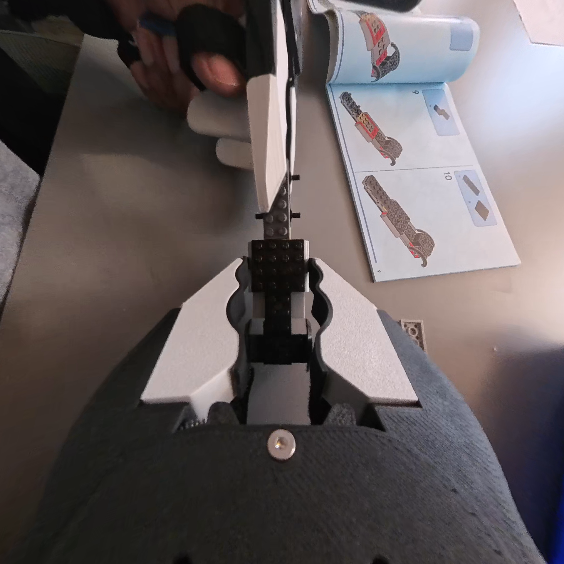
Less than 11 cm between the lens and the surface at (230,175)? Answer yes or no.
no

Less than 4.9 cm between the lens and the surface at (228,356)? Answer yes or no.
no

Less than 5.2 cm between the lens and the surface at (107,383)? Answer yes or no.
no

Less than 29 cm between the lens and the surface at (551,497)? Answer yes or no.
yes

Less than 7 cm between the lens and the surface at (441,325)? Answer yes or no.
no

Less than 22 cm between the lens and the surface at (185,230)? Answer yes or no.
yes

